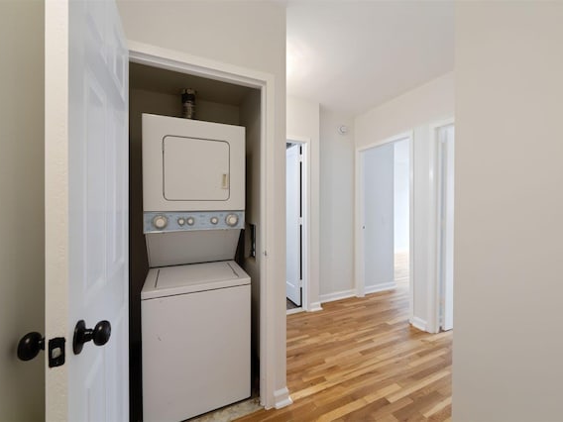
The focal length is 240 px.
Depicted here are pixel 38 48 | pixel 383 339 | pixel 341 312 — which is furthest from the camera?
pixel 341 312

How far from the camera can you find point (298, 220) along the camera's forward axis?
10.3ft

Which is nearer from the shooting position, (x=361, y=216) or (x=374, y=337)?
(x=374, y=337)

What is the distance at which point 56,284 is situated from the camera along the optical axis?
53 centimetres

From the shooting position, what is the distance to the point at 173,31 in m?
1.33

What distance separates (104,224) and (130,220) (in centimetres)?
140

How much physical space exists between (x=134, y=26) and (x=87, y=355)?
1.49 m

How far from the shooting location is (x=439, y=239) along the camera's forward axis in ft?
8.17

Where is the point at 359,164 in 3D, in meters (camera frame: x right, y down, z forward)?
(1.11, -0.65, 3.40)

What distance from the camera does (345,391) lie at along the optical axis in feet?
5.51

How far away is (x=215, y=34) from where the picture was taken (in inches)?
56.1

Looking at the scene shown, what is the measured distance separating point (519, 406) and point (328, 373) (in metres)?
1.27

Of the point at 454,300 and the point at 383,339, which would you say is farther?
the point at 383,339

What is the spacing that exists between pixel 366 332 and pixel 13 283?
267 cm

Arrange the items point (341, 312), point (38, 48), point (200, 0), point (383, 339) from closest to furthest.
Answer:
point (38, 48), point (200, 0), point (383, 339), point (341, 312)

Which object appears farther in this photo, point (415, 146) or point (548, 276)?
point (415, 146)

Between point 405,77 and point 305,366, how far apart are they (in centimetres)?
287

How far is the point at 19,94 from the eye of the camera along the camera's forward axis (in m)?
0.64

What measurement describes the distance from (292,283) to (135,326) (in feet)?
6.06

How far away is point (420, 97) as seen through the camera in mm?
2588

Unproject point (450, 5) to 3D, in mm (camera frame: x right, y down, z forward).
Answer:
(1097, -1331, 1542)

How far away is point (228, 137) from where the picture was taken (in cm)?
166

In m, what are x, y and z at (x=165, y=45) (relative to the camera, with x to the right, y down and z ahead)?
(-0.62, -0.89, 1.32)
